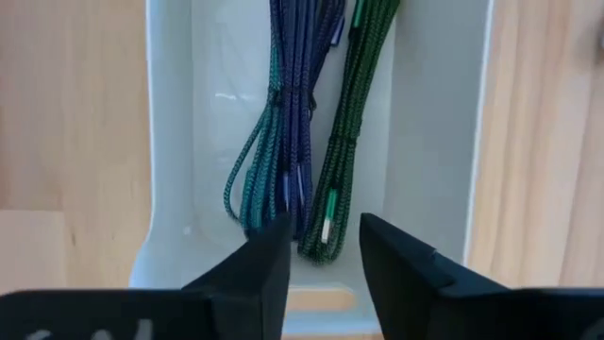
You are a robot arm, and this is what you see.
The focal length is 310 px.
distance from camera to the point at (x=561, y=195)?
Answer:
232 mm.
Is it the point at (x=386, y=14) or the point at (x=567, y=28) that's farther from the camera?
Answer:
The point at (x=567, y=28).
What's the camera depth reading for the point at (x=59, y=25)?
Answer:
190 mm.
